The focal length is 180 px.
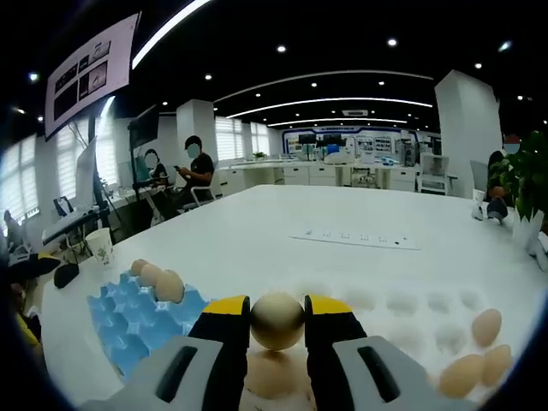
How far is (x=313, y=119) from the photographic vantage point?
5.72m

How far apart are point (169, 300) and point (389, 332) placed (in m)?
0.23

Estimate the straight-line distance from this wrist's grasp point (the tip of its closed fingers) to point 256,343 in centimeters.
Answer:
6.4

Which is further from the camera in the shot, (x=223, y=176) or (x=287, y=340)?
(x=223, y=176)

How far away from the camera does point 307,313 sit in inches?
3.40

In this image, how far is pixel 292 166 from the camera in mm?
2691

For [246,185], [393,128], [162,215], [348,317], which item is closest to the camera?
[348,317]

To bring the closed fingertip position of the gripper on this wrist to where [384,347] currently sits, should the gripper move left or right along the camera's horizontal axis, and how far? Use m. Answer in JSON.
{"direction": "right", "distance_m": 0.029}

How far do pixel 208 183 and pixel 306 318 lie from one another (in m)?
2.14

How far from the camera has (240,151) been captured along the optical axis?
616.8cm

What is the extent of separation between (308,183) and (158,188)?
6.731 feet

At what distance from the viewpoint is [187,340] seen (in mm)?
50

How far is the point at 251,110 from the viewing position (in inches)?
200.85

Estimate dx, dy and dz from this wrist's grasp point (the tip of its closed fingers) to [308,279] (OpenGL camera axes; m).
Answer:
(0.027, -0.027, -0.082)

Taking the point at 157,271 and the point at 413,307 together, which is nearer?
the point at 413,307

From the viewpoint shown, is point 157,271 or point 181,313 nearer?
point 181,313

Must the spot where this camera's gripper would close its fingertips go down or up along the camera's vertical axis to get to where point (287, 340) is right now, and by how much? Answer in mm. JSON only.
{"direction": "down", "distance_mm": 25}

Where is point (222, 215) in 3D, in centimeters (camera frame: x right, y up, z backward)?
(-18.3, -1.0, -58.5)

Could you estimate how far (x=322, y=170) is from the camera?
249.4 centimetres

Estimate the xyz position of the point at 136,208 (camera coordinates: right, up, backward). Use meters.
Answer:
(-1.569, 0.045, -1.573)

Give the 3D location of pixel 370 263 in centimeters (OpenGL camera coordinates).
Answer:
(15.8, -8.6, -27.0)

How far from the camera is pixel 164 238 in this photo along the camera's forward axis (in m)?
0.42

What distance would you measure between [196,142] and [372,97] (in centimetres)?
457.4

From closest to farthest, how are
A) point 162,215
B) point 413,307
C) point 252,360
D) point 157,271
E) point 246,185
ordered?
point 252,360 < point 413,307 < point 157,271 < point 162,215 < point 246,185

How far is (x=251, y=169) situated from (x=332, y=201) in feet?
9.52

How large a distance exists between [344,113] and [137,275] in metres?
6.71

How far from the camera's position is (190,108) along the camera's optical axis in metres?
3.46
